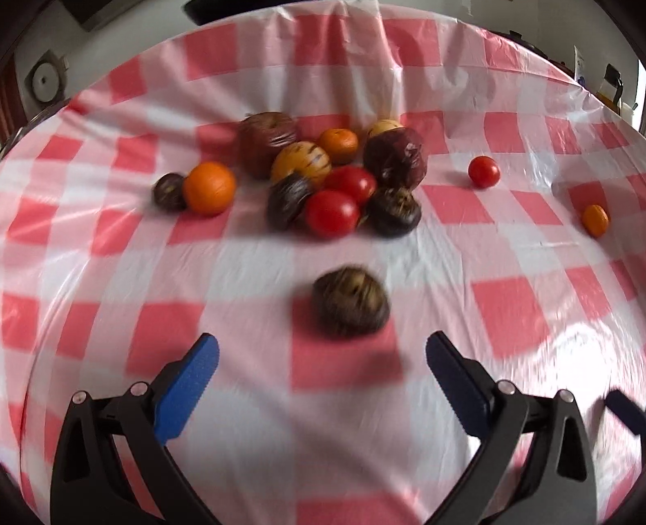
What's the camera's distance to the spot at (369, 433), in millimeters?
97 millimeters.
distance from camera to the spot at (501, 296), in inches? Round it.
5 inches.
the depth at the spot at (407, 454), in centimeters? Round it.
9 centimeters.
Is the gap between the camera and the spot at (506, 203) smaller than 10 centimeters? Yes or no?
No.
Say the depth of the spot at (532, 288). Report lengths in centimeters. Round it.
14 centimeters.
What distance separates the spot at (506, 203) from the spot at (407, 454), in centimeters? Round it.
24 centimeters.
